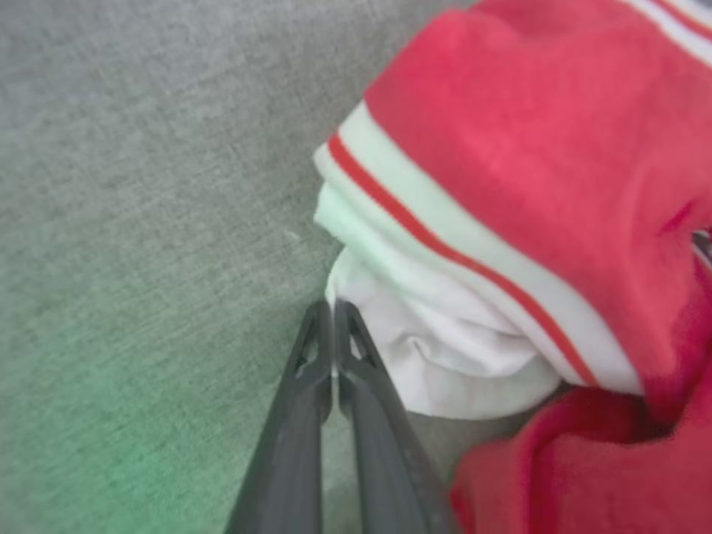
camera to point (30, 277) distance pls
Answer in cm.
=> 7.2cm
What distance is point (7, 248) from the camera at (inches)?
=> 2.7in
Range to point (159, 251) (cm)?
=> 8.0cm
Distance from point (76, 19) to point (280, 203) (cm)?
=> 5.6cm
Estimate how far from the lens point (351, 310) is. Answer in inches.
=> 3.6in
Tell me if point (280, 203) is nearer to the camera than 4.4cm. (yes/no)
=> No
